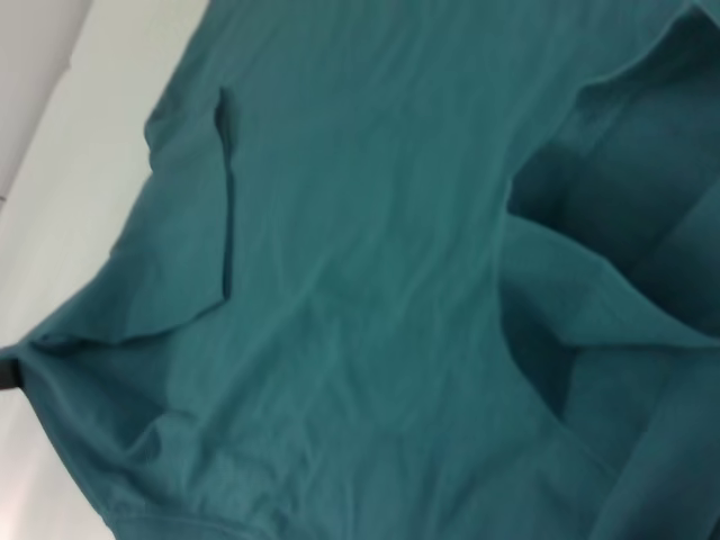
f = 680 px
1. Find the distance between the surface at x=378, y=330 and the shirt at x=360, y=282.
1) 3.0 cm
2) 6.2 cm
1
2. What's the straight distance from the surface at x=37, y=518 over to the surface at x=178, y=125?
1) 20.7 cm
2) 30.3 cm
2
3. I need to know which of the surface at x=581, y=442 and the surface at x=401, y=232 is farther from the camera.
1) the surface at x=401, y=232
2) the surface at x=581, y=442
1
